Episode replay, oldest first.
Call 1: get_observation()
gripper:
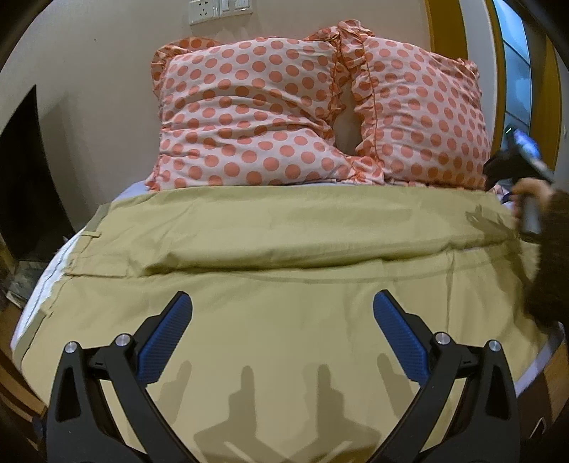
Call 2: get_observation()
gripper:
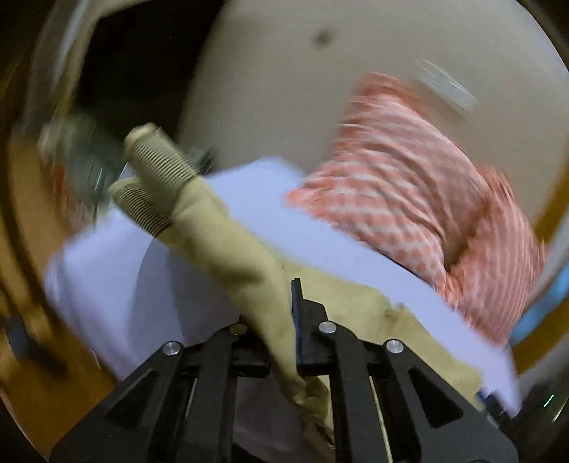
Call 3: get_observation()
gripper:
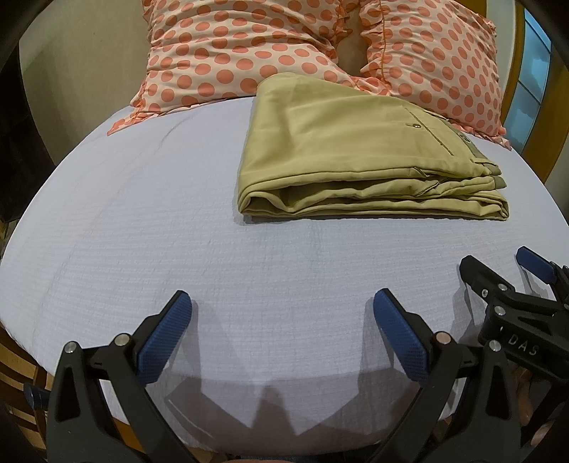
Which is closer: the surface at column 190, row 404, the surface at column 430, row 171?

surface at column 190, row 404

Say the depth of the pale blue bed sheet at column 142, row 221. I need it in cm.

15.1

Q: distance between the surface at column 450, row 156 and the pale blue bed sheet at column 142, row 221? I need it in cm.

31.4

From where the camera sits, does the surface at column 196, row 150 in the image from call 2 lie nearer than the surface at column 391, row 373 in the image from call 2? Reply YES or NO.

NO

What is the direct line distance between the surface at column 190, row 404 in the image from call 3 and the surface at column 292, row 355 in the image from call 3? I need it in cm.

6.2

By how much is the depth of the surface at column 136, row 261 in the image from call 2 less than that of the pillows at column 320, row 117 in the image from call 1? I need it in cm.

26.9

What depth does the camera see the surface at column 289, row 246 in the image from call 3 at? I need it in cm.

13.9

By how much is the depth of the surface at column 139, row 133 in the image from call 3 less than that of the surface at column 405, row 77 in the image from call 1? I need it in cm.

7.2

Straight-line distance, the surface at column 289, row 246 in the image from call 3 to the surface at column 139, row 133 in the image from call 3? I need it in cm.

31.6

